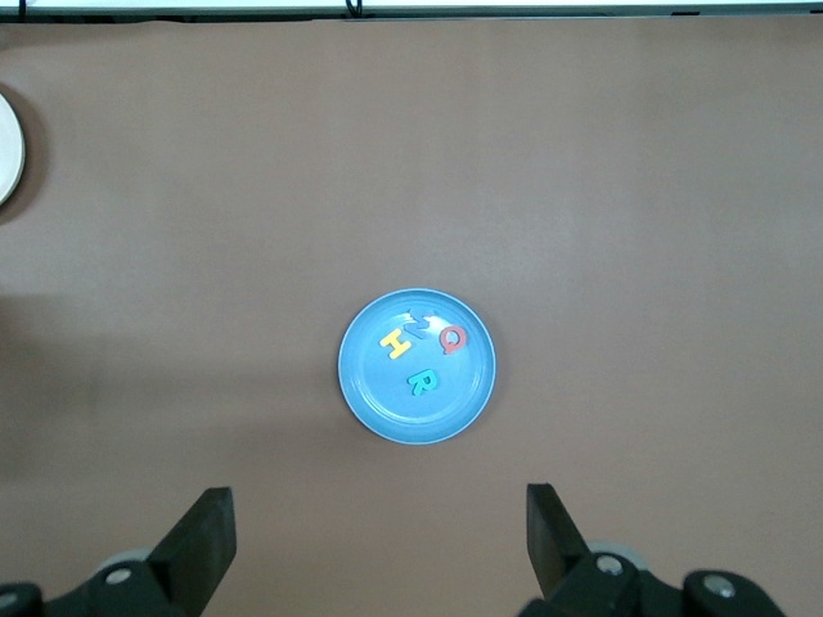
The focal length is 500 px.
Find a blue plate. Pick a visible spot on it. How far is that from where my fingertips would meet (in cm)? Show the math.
Where the fingertips would meet: pixel (381, 491), depth: about 16.4 cm
Blue plate: pixel (374, 405), depth: about 64.2 cm
Ahead = object depth - fingertip depth = 64.2 - 16.4 = 47.8 cm
Right of the fingertips: about -4.0 cm
Down from the fingertips: about 6.3 cm
Straight-line distance = sqrt(ahead^2 + right^2 + down^2) = sqrt(47.8^2 + (-4.0)^2 + 6.3^2) = 48.4 cm
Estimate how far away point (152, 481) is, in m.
0.653
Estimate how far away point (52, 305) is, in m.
0.648
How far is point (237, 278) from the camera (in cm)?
64.8
